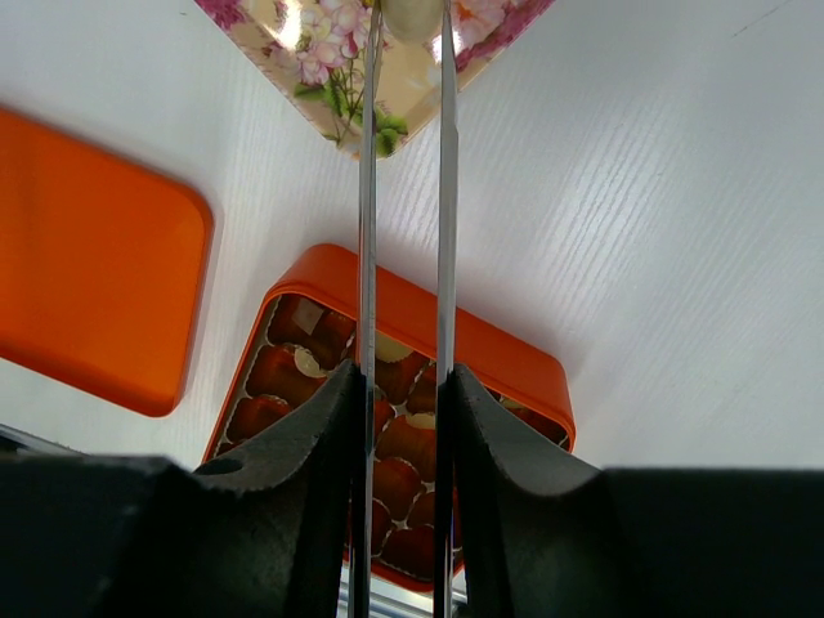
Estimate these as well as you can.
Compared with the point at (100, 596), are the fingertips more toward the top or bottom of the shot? top
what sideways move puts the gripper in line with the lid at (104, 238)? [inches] left by 7.6 in
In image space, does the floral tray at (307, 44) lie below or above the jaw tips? above
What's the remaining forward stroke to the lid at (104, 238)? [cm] 15.4 cm
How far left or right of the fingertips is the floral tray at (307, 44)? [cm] left by 5.0 cm
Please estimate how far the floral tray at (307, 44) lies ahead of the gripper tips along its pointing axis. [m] 0.173 m
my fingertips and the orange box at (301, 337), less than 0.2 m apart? yes
